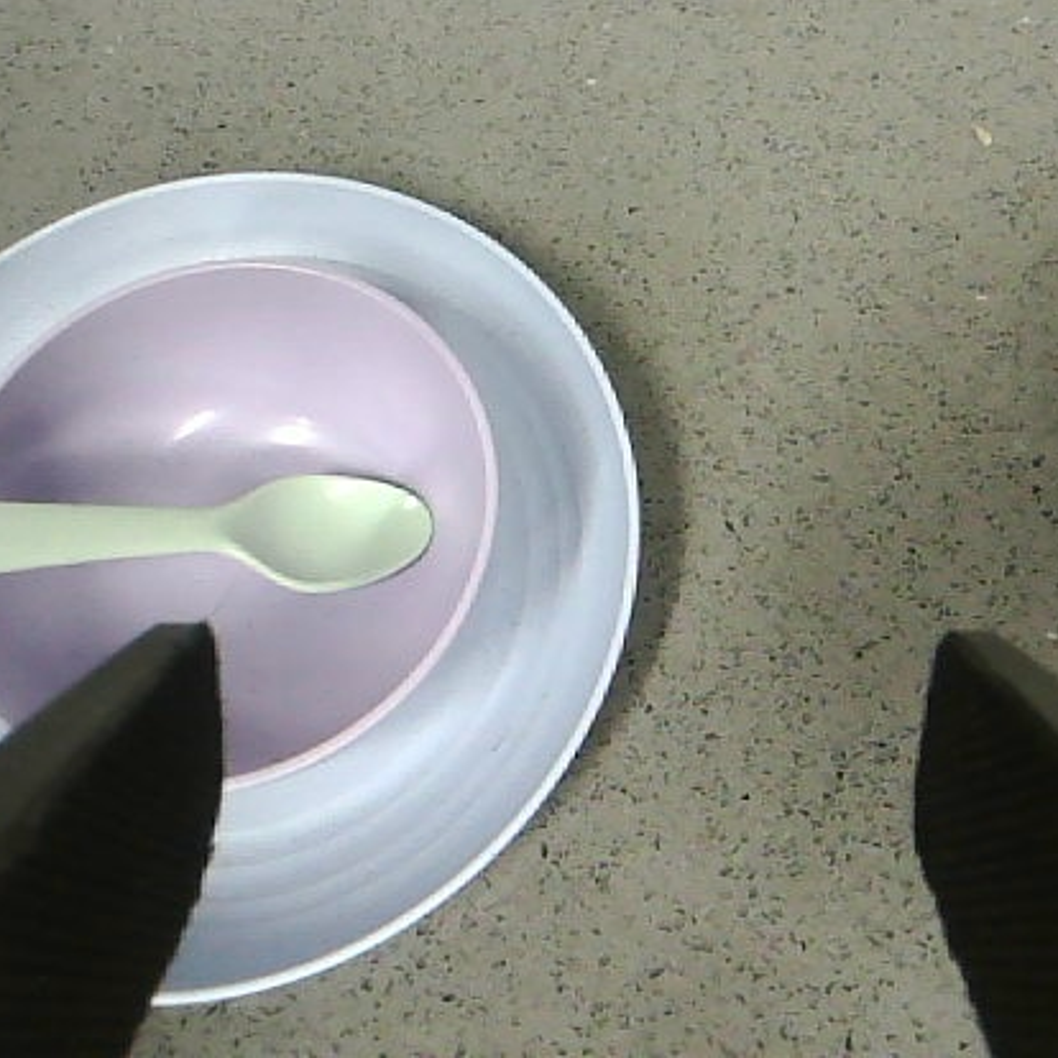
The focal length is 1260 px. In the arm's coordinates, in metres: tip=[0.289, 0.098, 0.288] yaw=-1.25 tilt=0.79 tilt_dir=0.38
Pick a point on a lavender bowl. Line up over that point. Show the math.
Lavender bowl: at (228, 379)
Going straight down, the gripper lands at: (609, 874)
Offset right in the picture: about -0.108 m
Offset up in the picture: about 0.130 m
Picture right, in the arm's axes = (cos(yaw), sin(yaw)) = (cos(-1.25), sin(-1.25)) = (0.315, -0.949)
Picture up, in the arm's axes = (-sin(yaw), cos(yaw)) = (0.949, 0.315)
Move = offset right * picture right + offset up * picture up = -0.108 * (0.315, -0.949) + 0.130 * (0.949, 0.315) = (0.089, 0.143) m
New position = tip + move = (0.289, 0.098) + (0.089, 0.143) = (0.378, 0.241) m
Length of the move = sqrt(0.089^2 + 0.143^2) = 0.168 m
Lined up already (within 0.02 m)? 0.168 >= 0.02, so no
